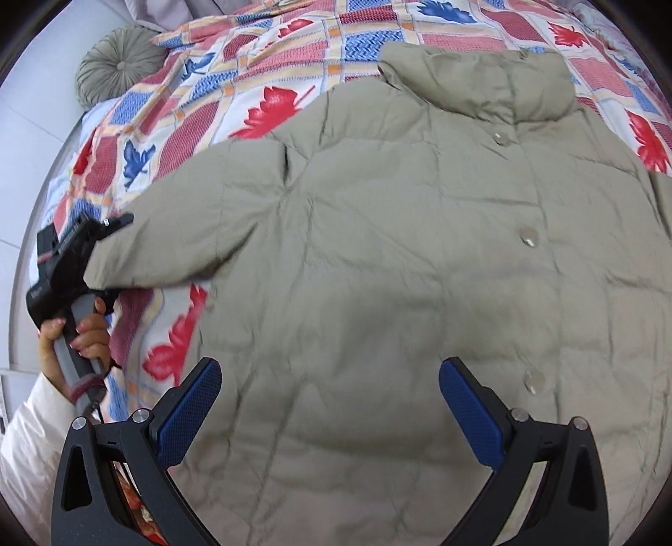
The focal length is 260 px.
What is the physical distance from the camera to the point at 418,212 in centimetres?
17.7

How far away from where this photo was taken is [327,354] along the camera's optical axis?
0.532 ft

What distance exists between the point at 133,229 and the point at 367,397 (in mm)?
347

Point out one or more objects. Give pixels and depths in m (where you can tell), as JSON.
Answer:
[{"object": "round grey cushion", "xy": [120, 65]}, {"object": "large khaki puffer jacket", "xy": [399, 252], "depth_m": 0.173}, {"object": "bed cover", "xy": [261, 72], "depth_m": 0.294}]

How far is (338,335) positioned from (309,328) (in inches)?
0.84

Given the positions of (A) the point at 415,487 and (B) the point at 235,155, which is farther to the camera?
(B) the point at 235,155

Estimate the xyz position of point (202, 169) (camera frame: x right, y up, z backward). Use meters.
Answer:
(-0.145, 0.135, -0.250)

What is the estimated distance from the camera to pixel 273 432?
0.160 meters

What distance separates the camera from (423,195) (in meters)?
0.180

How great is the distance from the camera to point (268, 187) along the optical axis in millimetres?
215

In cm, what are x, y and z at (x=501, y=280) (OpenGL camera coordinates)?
(11.3, 0.4, -14.2)

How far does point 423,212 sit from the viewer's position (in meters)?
0.176

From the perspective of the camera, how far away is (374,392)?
0.143m

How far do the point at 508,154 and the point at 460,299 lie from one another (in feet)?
0.482

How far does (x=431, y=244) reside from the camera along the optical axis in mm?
167

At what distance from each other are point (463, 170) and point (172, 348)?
1.085ft

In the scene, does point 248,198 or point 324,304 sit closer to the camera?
point 324,304

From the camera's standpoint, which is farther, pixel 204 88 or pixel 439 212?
pixel 204 88
